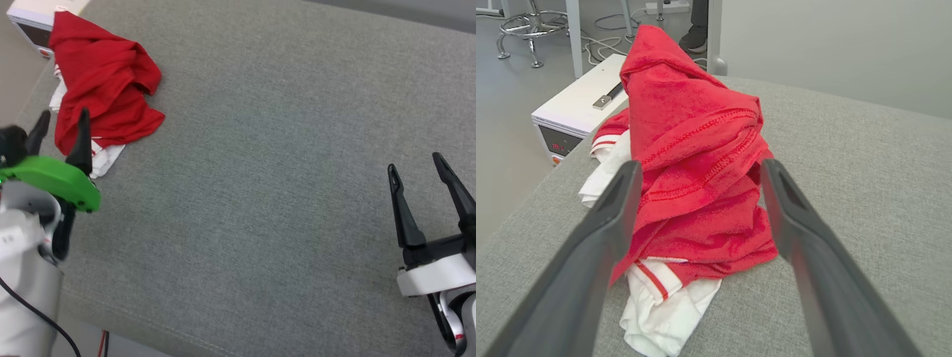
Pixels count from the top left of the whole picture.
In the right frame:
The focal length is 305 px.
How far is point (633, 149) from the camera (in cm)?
20.8
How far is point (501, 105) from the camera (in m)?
1.071
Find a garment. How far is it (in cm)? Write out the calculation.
Pixel: (691, 166)
Edge pixels: (641, 25), (706, 309)
Span in pixels = √((706 - 641)² + (309 - 25)²) = 291 px
True span ≈ 20.2 cm
Distance from the camera = focal length · true span / span in pixels = 305 · 20.2 / 291 = 21.2 cm
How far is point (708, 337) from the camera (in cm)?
18.8
